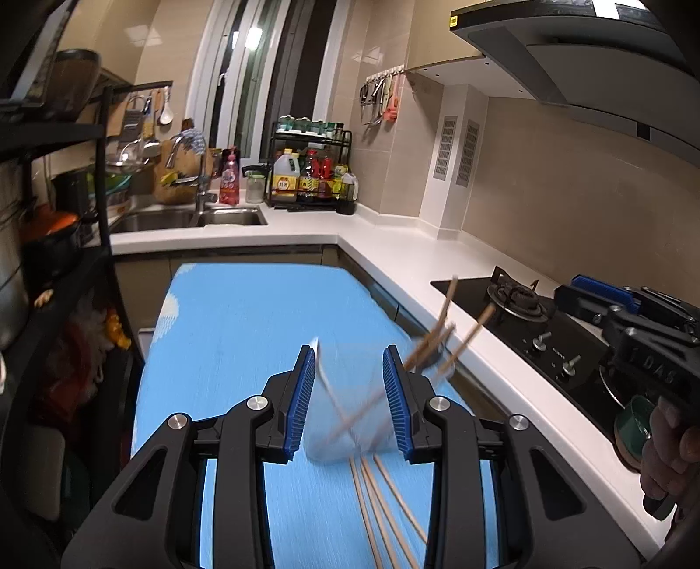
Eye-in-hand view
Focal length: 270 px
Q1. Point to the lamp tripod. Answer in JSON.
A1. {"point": null}

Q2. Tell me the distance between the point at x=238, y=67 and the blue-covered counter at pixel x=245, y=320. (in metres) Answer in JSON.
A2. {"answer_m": 1.378}

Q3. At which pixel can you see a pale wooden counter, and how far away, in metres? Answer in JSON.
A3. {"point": null, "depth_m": null}

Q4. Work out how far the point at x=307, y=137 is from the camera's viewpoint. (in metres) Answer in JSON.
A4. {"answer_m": 1.151}

